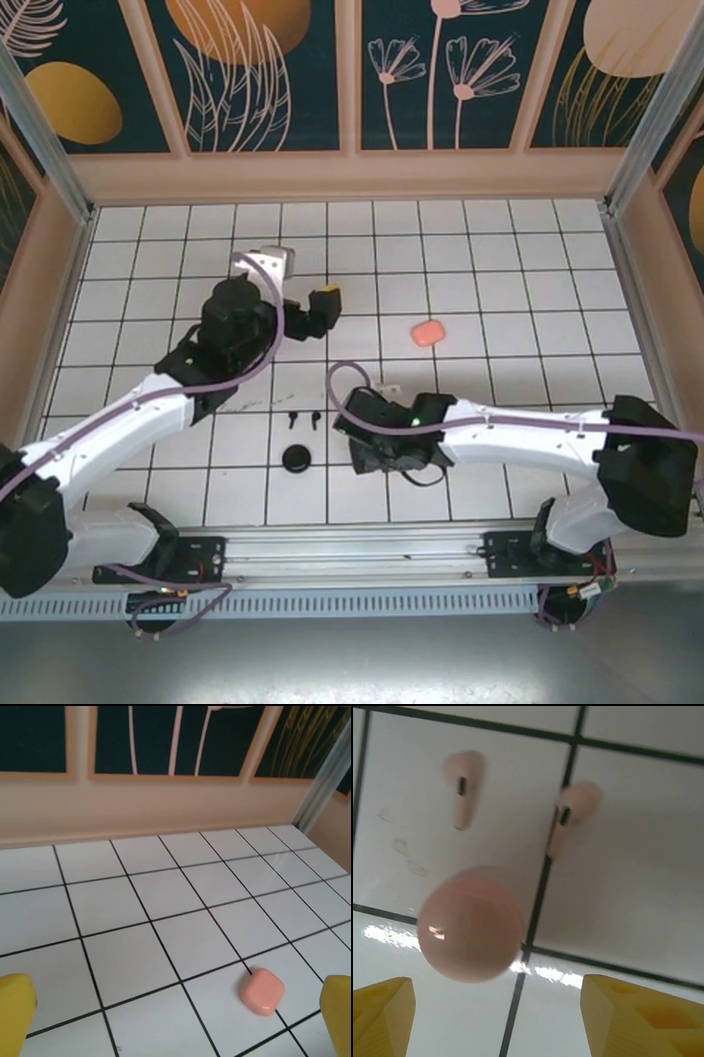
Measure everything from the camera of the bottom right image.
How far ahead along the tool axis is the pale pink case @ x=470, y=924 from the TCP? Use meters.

Approx. 0.041 meters

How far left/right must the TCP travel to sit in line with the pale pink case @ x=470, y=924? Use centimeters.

1.2 centimeters to the left

